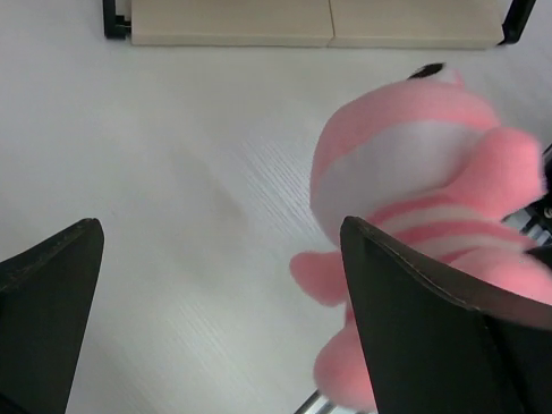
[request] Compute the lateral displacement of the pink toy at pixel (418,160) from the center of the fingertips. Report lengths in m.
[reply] 0.095 to the right
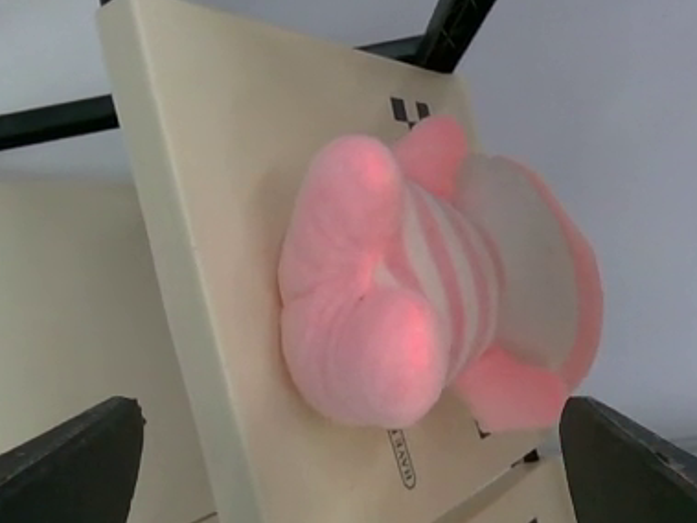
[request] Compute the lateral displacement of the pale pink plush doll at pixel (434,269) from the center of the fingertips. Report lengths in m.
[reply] 0.027 to the right
